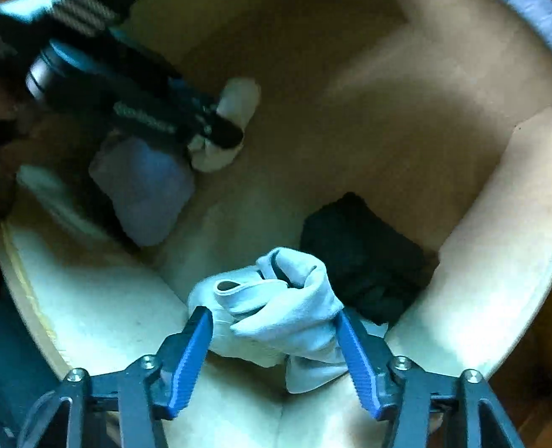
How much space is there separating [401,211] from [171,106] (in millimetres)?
146

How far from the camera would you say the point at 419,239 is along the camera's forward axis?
6.07 inches

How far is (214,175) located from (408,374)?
0.501 ft

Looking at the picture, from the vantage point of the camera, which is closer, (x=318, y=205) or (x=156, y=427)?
(x=156, y=427)

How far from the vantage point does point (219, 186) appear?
0.542ft

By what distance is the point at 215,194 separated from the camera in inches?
6.52

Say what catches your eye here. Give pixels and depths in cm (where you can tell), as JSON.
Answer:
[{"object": "lilac folded cloth", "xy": [145, 189]}, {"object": "side wall", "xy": [528, 202]}, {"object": "cream cloth", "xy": [237, 101]}, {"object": "dark folded garment", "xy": [359, 252]}, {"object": "crumpled pale-blue garment", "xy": [292, 311], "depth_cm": 10.5}]

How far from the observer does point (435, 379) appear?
0.06 meters

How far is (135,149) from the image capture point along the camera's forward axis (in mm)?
123

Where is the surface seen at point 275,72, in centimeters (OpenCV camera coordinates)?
(0.0, -10.7, 16.0)

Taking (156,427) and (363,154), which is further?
(363,154)

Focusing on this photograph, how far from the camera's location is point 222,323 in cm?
11.7

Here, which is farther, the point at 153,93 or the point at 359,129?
the point at 359,129

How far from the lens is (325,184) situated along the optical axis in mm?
159

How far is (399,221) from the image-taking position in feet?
0.51

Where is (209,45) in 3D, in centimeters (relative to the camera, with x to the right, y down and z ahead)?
(-5.0, -13.9, 16.0)

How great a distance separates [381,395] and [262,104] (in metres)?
0.17

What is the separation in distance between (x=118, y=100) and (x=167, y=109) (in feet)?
0.08
